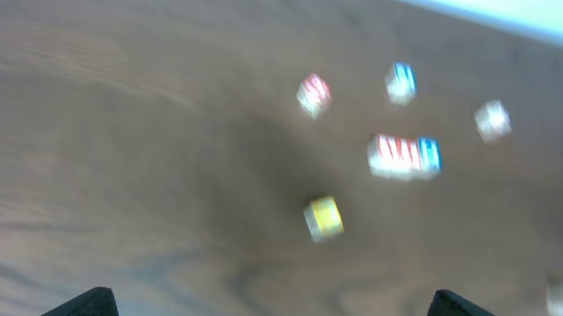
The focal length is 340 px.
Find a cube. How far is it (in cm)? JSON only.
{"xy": [321, 212], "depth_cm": 38.9}
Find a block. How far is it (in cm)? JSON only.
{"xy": [492, 119], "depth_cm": 50.8}
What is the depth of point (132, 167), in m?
0.397
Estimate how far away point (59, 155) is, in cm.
38.6
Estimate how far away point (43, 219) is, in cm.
35.7
